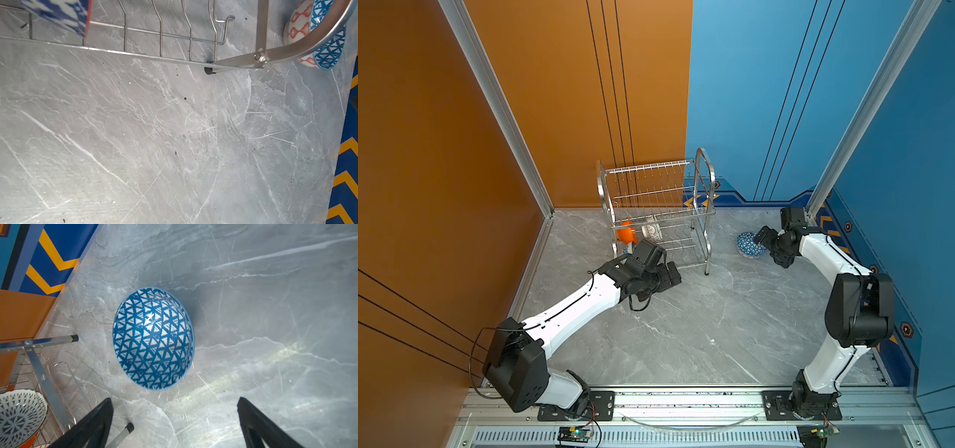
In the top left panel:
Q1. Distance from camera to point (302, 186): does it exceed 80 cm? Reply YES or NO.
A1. NO

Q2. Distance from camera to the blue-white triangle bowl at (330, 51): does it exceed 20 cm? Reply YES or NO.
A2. YES

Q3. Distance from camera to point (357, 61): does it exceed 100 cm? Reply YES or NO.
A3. NO

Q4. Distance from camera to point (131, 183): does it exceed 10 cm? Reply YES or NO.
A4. YES

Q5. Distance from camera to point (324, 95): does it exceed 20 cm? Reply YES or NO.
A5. YES

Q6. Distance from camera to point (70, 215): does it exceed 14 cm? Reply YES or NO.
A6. YES

